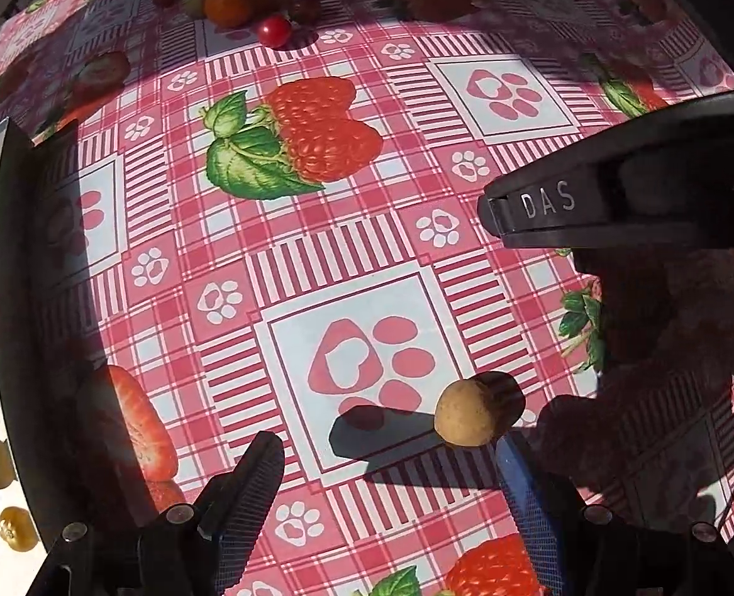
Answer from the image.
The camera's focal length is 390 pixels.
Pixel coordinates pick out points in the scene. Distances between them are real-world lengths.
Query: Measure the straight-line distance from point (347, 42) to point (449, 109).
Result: 82 mm
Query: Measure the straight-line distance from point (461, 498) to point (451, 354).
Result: 58 mm
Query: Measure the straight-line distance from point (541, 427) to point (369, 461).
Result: 72 mm
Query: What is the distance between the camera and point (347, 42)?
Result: 203 mm
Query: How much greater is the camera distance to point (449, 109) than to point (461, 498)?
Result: 54 mm
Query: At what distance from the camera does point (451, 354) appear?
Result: 150 mm
